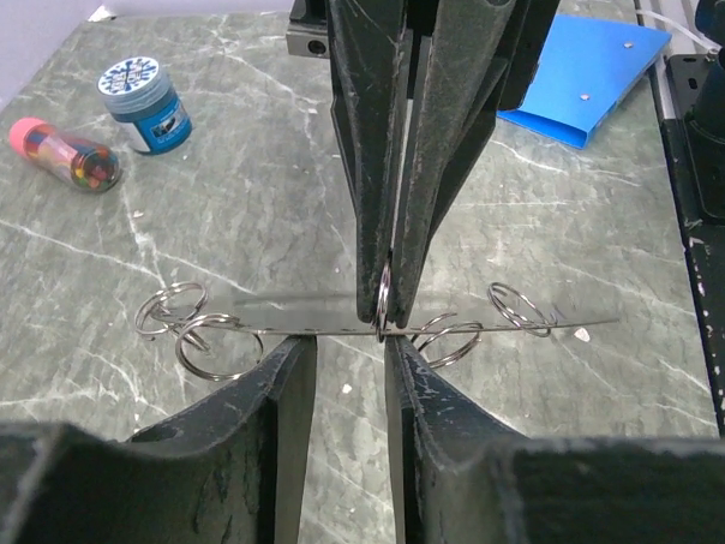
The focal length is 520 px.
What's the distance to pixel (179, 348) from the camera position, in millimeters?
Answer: 375 millimeters.
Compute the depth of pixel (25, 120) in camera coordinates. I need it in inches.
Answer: 20.3 inches.
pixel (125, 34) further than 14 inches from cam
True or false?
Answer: True.
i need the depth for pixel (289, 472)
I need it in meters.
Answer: 0.099 meters.
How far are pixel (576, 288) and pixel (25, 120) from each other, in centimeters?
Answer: 53.5 centimeters.
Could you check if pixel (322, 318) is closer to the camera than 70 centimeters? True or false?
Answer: True.
